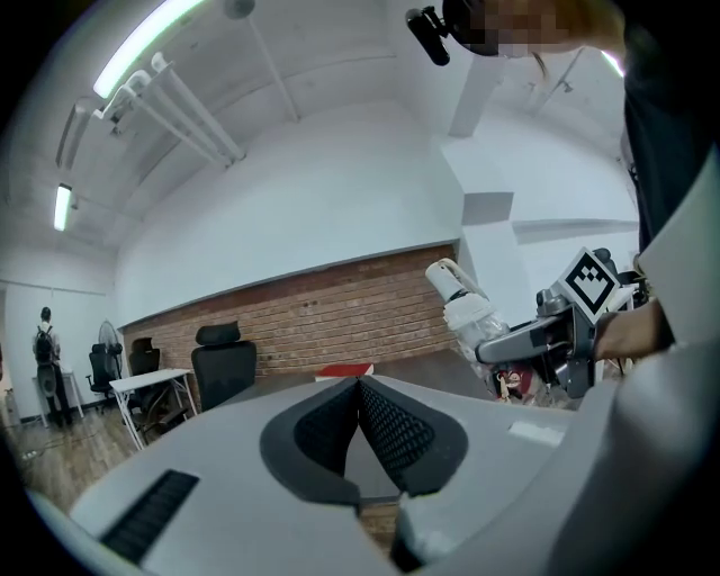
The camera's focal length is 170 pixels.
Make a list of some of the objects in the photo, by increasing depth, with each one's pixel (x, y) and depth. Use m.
red book: [359, 369], 0.826 m
black office chair: [224, 366], 0.997 m

